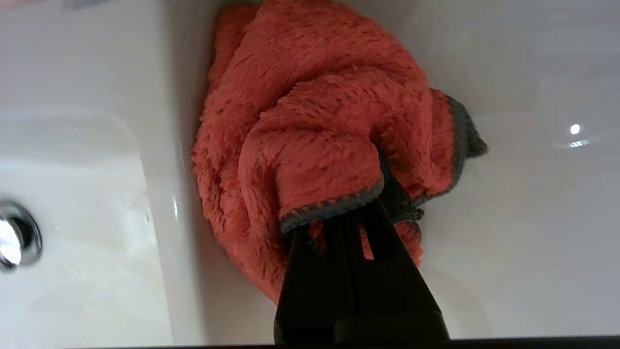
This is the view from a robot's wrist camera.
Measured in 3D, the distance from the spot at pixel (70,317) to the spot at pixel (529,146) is 16.3 in.
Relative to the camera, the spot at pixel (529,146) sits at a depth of 4.4 in.
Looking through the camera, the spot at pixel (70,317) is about 12.5 in away.
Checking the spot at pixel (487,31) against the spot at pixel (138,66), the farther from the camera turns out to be the spot at pixel (487,31).
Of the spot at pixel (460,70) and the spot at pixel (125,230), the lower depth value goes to the spot at pixel (460,70).
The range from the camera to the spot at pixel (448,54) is 4.4 in.
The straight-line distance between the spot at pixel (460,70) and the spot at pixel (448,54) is 0.3 in.
